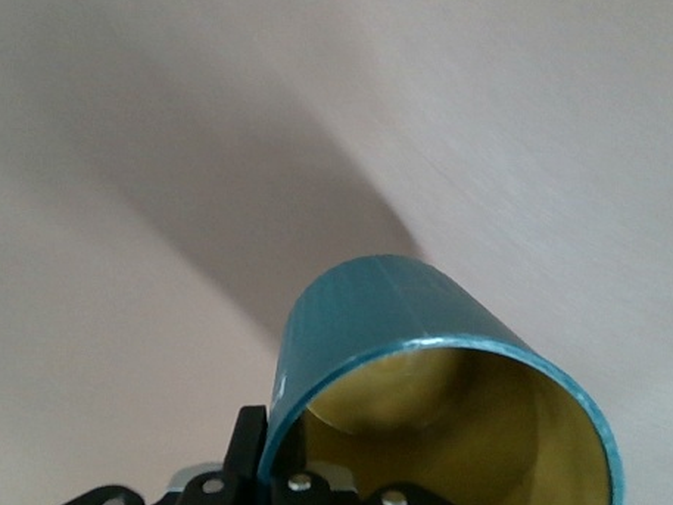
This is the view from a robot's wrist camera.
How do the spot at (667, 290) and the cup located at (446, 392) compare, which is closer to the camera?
The cup located at (446, 392)

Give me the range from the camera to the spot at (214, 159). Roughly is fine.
About 24 cm

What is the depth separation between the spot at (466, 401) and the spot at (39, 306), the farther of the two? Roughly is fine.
About 6 cm

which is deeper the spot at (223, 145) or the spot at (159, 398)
The spot at (159, 398)

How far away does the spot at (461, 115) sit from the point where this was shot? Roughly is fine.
About 23 cm

